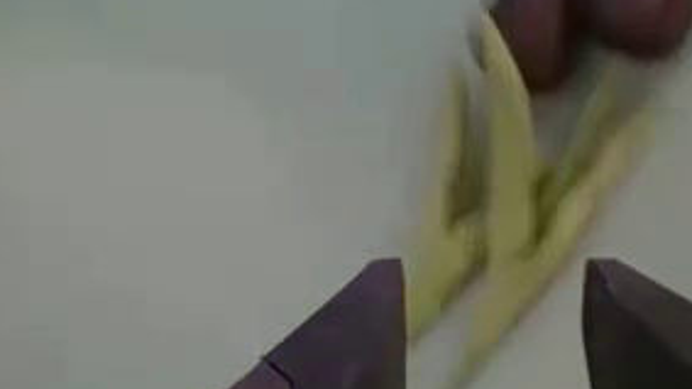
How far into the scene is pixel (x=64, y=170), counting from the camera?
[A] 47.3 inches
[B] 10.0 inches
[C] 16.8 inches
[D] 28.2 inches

C

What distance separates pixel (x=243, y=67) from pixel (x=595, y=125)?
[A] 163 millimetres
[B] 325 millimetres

A

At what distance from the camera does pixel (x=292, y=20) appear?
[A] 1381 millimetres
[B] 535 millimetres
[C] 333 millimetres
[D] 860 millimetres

C

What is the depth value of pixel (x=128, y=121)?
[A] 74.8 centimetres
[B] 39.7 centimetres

B

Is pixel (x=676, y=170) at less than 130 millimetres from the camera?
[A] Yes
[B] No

B

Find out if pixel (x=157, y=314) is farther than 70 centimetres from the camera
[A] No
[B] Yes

A

